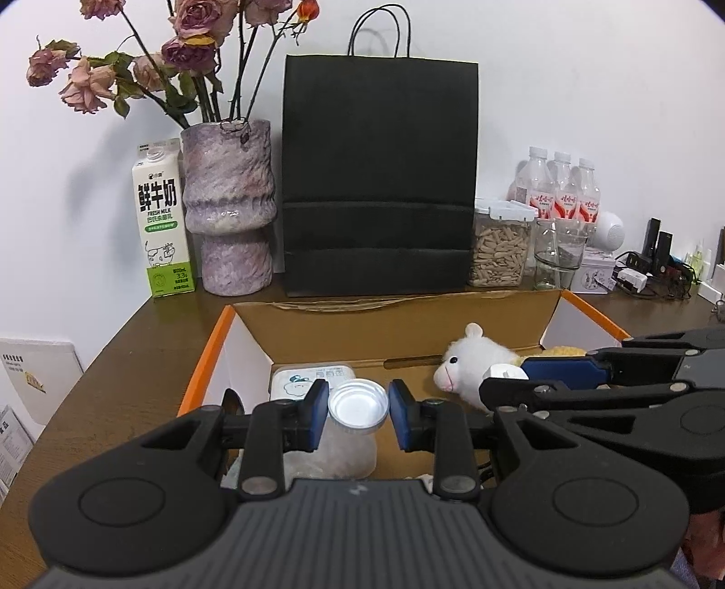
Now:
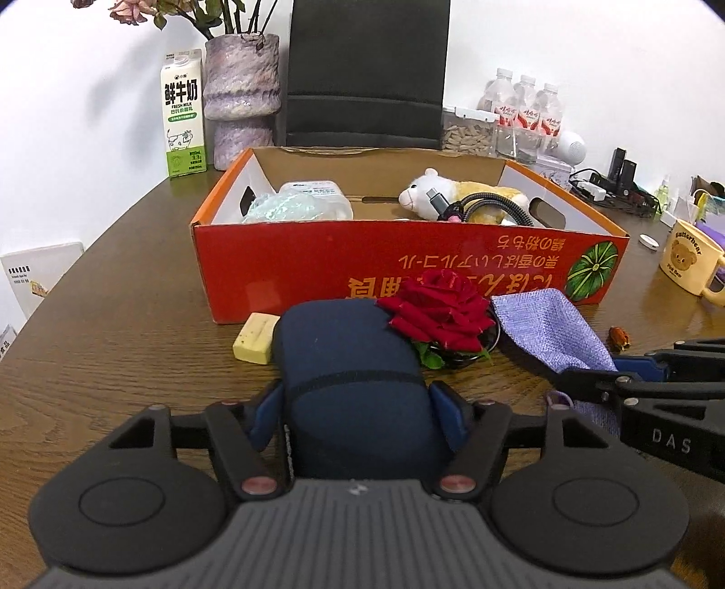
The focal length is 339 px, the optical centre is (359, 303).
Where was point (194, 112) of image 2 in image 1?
[174, 221]
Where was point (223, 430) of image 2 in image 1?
on the gripper
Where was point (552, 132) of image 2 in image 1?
[590, 217]
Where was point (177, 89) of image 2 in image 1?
[152, 192]
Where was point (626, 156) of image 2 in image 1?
[661, 228]
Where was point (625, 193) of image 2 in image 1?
[662, 269]
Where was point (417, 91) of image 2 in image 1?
[443, 190]
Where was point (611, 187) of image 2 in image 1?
[647, 266]
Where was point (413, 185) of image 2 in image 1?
[453, 357]
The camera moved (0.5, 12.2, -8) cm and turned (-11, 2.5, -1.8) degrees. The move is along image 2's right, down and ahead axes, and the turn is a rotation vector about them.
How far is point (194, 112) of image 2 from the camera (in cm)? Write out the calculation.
Same point in image 1: (174, 221)
Lens distortion: too large to triangulate
Estimated depth: about 46.1 cm
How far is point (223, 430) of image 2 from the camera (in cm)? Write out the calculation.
Same point in image 1: it moves with the camera, so can't triangulate
Estimated depth: about 8.0 cm
